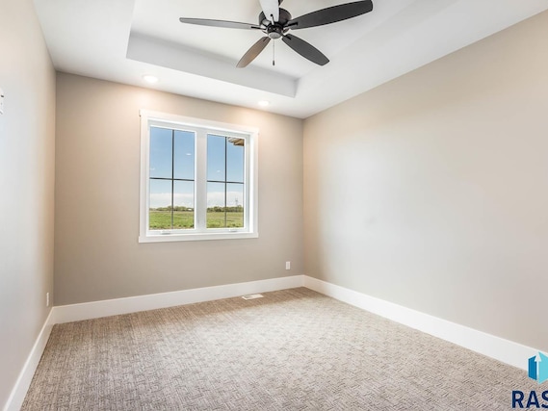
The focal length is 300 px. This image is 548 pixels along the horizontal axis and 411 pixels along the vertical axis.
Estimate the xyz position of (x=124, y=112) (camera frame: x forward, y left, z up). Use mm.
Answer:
(3320, 1689, 1054)

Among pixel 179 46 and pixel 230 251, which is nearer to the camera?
pixel 179 46

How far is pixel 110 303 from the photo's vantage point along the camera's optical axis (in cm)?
318

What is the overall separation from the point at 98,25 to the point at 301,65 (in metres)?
2.05

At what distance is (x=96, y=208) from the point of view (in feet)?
10.3

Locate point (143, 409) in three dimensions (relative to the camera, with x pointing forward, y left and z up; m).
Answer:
(1.72, 0.77, -1.19)

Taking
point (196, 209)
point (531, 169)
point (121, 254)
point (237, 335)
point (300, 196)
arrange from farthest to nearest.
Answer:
point (300, 196) > point (196, 209) > point (121, 254) > point (237, 335) > point (531, 169)

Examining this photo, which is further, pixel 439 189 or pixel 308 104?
pixel 308 104

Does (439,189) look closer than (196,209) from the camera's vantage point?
Yes

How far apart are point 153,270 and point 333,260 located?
2277 mm

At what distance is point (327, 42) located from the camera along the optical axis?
304 centimetres

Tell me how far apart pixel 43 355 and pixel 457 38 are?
13.7 feet

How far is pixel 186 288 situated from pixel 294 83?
2.89m

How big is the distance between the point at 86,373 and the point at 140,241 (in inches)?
60.3

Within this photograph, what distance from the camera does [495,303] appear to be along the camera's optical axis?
96.4 inches

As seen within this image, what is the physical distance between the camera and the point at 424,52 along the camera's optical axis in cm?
274

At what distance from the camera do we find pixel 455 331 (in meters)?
2.69

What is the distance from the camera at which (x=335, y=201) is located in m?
4.03

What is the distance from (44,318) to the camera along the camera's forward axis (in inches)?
98.7

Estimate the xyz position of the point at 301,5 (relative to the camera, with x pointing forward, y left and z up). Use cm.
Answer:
(249, -23, 165)

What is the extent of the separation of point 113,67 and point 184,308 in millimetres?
2697

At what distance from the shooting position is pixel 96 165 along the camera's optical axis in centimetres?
315

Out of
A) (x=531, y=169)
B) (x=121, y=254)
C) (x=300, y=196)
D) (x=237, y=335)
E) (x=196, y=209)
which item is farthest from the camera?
(x=300, y=196)
